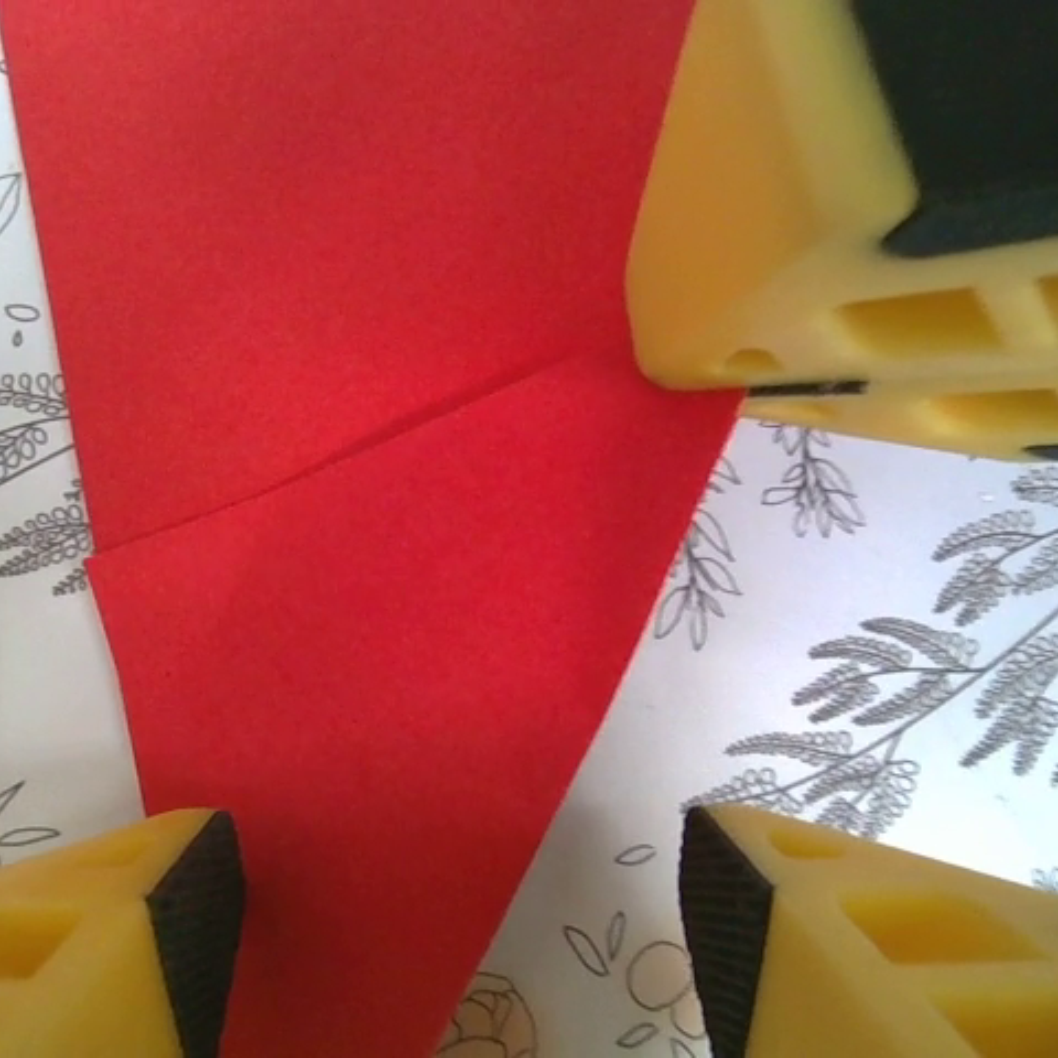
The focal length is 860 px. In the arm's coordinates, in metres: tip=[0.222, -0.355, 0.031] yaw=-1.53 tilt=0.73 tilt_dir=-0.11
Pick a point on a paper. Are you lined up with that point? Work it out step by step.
Paper: pixel (371, 552)
Going straight down, the gripper lands at: (446, 835)
Offset right in the image: about -0.010 m
Offset up in the image: about 0.035 m
Image right, in the arm's axes = (cos(yaw), sin(yaw)) = (cos(-1.53), sin(-1.53)) = (0.041, -0.999)
Image up, in the arm's axes = (-sin(yaw), cos(yaw)) = (0.999, 0.041)
Move = offset right * image right + offset up * image up = -0.010 * (0.041, -0.999) + 0.035 * (0.999, 0.041) = (0.035, 0.011) m
Target = tip + move = (0.222, -0.355) + (0.035, 0.011) = (0.257, -0.344) m
Length of the move = sqrt(0.035^2 + 0.011^2) = 0.037 m
Lined up (within 0.02 m)? 0.037 >= 0.02, so no
